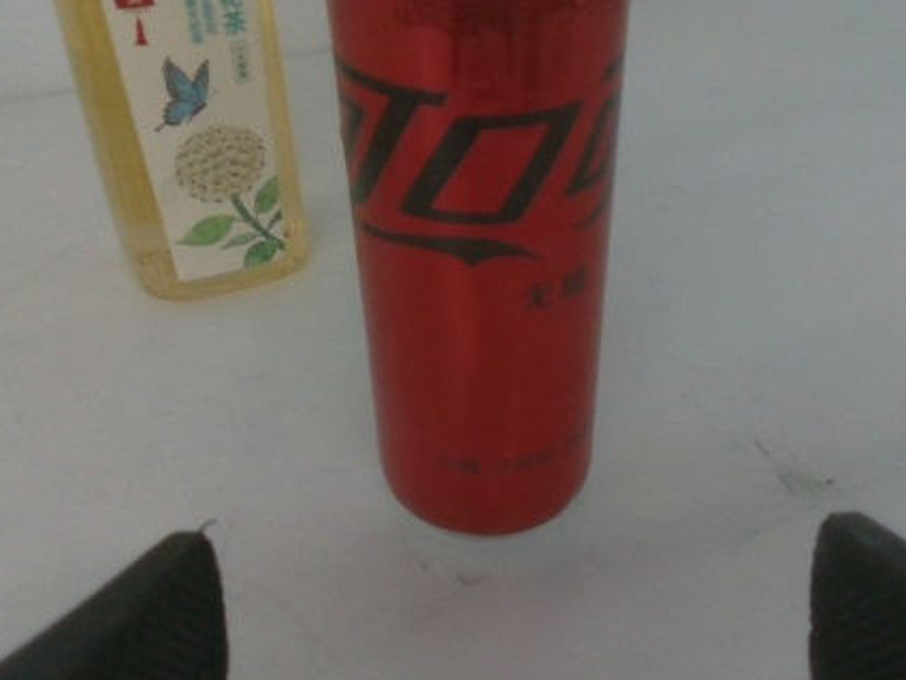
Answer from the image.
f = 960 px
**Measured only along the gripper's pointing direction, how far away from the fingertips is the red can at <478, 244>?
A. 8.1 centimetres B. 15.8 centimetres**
A.

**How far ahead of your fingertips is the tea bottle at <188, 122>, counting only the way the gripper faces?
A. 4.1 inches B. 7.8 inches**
B.

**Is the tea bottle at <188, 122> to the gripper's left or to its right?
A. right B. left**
B.

